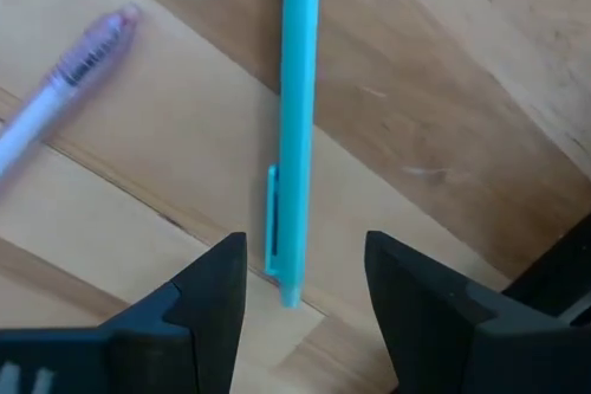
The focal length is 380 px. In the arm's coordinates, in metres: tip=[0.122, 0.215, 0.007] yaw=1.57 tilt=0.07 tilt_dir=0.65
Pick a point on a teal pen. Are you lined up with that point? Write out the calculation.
Teal pen: at (294, 122)
Spot straight below the gripper: (305, 220)
Error right in the image ≈ -0.005 m
Error up in the image ≈ 0.032 m
Image right, in the arm's axes = (cos(yaw), sin(yaw)) = (cos(1.57), sin(1.57)) = (0.001, 1.000)
Image up, in the arm's axes = (-sin(yaw), cos(yaw)) = (-1.000, 0.001)
Move = error right × image right + error up × image up = -0.005 × (0.001, 1.000) + 0.032 × (-1.000, 0.001) = (-0.032, -0.005) m
Target = tip + move = (0.122, 0.215) + (-0.032, -0.005) = (0.090, 0.210) m
Distance to move = √((-0.032)² + (-0.005)²) = 0.032 m
Lined up (within 0.02 m)? 0.032 ≥ 0.02, so no
